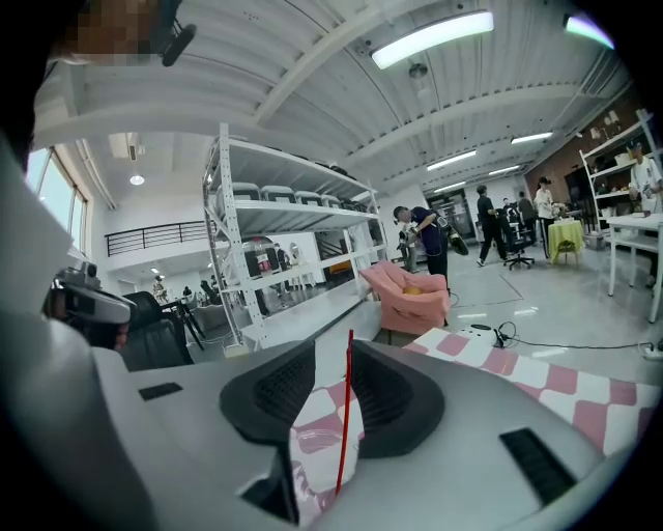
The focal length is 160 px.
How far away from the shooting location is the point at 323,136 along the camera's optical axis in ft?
7.008

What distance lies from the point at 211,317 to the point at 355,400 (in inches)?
130.99

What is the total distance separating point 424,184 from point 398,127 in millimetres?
3196

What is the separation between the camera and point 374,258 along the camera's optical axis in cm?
381.0

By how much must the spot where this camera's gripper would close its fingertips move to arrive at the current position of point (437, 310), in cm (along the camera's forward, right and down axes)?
(92.5, 81.8, 30.4)

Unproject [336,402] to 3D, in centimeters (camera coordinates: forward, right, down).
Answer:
(26.5, 1.0, 29.4)

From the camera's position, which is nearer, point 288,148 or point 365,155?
point 288,148

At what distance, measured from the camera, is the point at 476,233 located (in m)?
3.820

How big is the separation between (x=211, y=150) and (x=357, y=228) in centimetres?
214.7

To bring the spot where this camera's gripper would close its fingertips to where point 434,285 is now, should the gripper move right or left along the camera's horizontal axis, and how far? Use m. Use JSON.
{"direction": "right", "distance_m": 1.044}

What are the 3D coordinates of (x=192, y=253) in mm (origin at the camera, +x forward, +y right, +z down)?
(5400, -5973, -437)

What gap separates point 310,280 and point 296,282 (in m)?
0.554

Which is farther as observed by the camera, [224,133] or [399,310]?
[399,310]

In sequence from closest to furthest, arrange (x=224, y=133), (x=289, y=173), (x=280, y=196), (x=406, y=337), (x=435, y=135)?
(x=224, y=133) → (x=280, y=196) → (x=289, y=173) → (x=406, y=337) → (x=435, y=135)

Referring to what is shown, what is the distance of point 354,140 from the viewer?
2.392 meters

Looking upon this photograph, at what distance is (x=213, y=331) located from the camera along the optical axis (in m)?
2.378

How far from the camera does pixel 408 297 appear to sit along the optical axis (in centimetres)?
114.4

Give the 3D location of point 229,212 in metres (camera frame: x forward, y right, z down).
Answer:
(0.682, -0.510, -0.259)

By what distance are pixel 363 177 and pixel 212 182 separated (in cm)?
404.0

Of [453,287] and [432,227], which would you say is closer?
[432,227]

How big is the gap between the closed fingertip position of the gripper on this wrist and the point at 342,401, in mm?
288

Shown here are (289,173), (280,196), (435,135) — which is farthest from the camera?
(435,135)

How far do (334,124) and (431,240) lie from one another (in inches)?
87.34

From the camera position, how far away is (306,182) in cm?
151.3

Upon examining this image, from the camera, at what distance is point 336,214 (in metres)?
1.380

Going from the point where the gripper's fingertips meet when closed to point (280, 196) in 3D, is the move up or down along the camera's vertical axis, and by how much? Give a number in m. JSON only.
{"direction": "up", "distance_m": 0.573}

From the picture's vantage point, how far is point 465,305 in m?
1.683
